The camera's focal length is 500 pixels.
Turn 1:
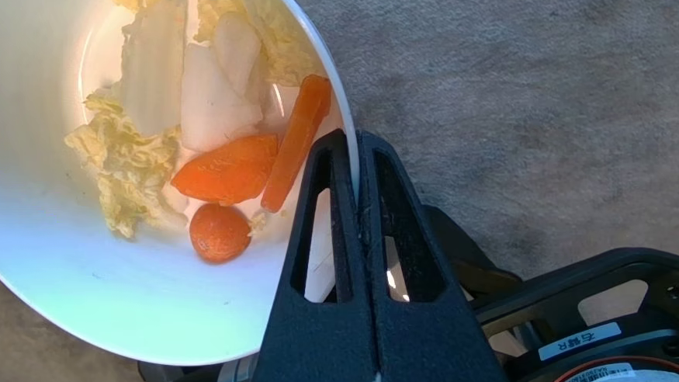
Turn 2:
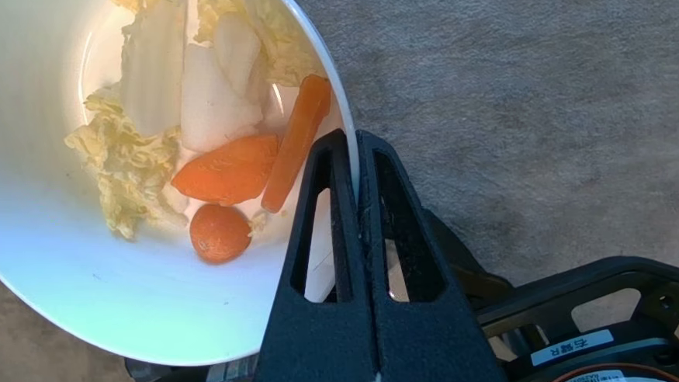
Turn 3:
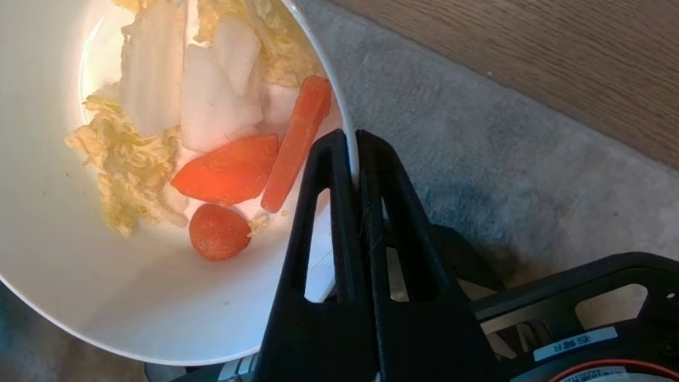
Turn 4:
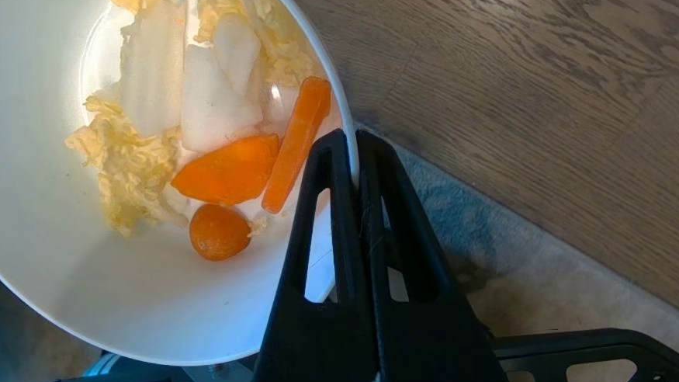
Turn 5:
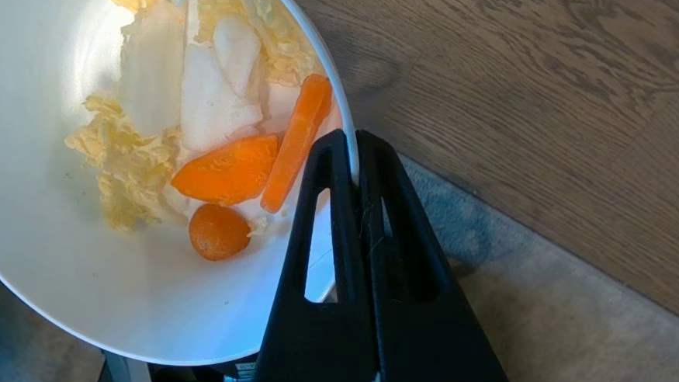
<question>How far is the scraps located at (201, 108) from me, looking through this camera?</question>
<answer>About 15.8 cm from the camera.</answer>
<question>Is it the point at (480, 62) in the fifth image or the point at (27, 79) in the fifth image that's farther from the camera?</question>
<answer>The point at (480, 62) in the fifth image.</answer>
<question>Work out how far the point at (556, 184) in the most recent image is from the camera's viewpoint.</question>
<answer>That's 73.1 cm.</answer>
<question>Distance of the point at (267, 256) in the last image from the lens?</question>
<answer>16.5 cm from the camera.</answer>
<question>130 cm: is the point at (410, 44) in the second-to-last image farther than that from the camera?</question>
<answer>No</answer>
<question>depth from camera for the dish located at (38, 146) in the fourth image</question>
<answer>The camera is 15.5 cm from the dish located at (38, 146) in the fourth image.</answer>
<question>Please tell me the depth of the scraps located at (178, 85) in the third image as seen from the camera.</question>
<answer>The camera is 15.0 cm from the scraps located at (178, 85) in the third image.</answer>
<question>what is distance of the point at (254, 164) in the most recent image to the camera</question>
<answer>Estimated at 15.9 cm.</answer>
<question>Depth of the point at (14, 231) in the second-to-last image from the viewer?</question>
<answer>Estimated at 14.6 cm.</answer>
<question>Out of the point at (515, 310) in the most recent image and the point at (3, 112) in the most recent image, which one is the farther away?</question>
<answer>The farther one is the point at (515, 310) in the most recent image.</answer>
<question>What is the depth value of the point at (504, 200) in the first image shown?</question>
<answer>81.2 cm.</answer>
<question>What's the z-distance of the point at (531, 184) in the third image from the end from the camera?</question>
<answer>Around 77.9 cm.</answer>
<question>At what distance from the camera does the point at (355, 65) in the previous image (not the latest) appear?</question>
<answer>The depth is 73.2 cm.</answer>
